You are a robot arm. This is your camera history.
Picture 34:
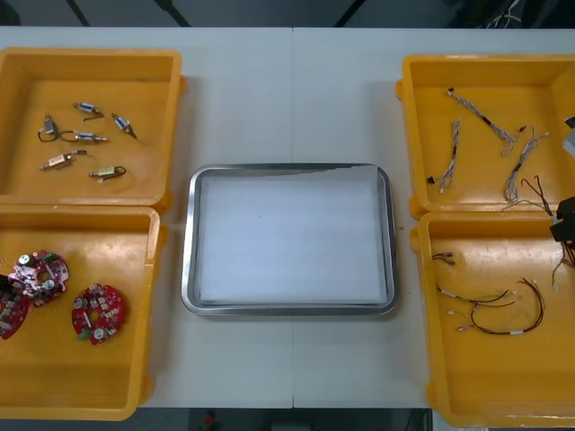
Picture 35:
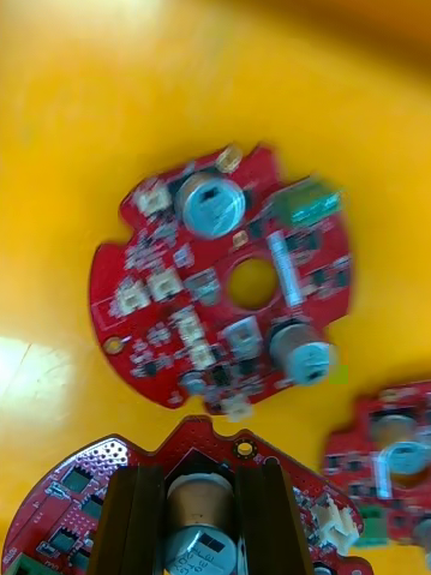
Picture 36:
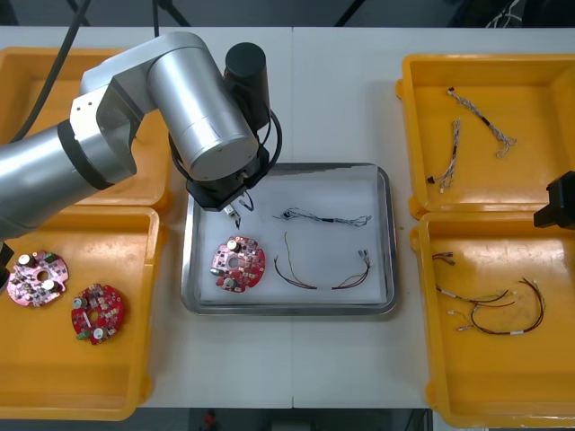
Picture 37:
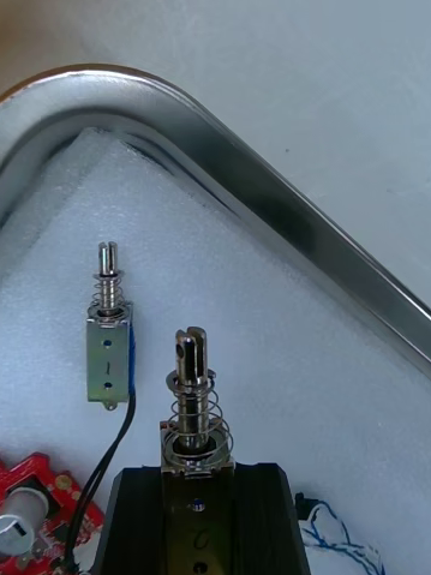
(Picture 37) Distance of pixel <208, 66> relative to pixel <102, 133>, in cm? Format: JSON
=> {"value_cm": 3.7}
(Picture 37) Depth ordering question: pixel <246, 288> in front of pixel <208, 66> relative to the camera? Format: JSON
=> {"value": false}
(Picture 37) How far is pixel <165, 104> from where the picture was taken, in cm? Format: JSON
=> {"value_cm": 11.2}
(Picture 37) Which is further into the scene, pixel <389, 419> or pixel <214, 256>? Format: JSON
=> {"value": "pixel <389, 419>"}
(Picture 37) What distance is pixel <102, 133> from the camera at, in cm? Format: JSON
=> {"value_cm": 13.8}
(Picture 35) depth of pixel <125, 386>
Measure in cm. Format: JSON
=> {"value_cm": 18.0}
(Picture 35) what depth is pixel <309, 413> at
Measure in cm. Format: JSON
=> {"value_cm": 19.5}
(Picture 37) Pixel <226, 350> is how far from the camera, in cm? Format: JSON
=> {"value_cm": 16.9}
